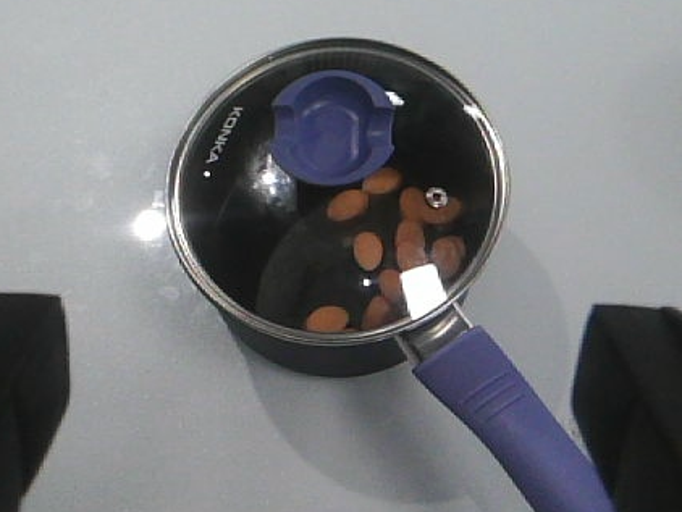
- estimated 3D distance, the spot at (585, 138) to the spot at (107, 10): 34.4 cm
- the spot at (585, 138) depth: 50.3 cm
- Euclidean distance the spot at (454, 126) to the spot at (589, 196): 12.4 cm
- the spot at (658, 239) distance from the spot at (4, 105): 42.8 cm
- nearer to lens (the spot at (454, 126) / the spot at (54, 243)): The spot at (454, 126)
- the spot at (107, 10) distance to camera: 56.0 cm
